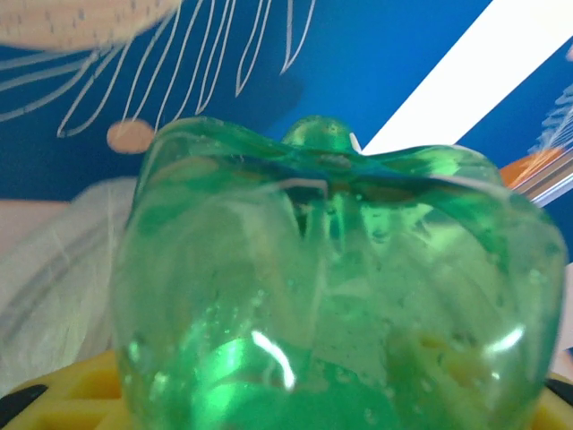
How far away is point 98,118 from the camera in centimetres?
25.0

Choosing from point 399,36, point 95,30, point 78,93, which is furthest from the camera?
point 399,36

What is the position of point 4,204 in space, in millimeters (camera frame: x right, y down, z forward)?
(-235, -8, 289)

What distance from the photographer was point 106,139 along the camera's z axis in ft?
0.873

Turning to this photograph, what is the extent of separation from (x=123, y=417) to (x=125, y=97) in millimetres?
233

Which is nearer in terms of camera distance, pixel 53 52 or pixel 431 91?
pixel 53 52

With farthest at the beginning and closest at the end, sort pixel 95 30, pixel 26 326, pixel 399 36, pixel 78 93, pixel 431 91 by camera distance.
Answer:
1. pixel 431 91
2. pixel 399 36
3. pixel 78 93
4. pixel 95 30
5. pixel 26 326

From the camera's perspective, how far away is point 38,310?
0.120 m

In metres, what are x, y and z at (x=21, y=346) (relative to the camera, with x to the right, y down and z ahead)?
(-0.088, 0.044, 0.116)

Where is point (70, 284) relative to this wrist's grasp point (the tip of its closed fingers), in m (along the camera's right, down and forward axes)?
(-0.083, -0.008, 0.038)

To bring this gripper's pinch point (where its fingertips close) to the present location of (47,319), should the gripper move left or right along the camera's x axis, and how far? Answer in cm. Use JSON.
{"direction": "left", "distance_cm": 8.8}

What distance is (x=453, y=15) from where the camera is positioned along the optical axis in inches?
10.53

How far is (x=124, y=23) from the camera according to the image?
7.98 inches

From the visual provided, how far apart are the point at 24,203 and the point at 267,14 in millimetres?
251

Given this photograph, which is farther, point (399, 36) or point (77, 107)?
point (399, 36)

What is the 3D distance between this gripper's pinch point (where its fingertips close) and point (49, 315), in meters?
0.094

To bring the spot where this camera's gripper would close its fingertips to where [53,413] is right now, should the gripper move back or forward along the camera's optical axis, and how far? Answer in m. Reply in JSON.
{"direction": "back", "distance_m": 0.038}

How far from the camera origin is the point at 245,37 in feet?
0.762

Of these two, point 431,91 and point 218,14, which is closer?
point 218,14

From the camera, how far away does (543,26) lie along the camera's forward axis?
305 mm

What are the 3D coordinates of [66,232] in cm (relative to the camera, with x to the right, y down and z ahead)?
(-8.2, 0.7, 13.0)

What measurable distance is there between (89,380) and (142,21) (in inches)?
8.13

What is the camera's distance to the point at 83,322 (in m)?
0.156

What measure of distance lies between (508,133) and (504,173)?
114mm

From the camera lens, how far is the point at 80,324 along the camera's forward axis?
0.153 m

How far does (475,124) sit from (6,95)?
433mm

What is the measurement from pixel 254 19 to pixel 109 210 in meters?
0.157
